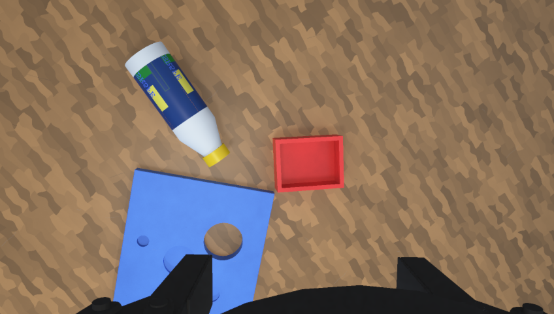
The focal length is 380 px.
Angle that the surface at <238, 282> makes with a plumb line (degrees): 90
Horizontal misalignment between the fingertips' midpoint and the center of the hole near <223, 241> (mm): 104
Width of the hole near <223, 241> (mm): 48
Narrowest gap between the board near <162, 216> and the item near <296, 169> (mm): 5
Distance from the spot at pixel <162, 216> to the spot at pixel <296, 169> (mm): 170
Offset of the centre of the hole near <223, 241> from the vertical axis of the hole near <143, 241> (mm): 95
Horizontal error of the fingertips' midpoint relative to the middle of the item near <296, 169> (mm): 70
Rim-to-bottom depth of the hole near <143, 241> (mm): 5
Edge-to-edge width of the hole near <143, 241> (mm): 14
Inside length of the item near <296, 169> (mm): 71
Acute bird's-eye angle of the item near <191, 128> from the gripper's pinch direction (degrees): 55
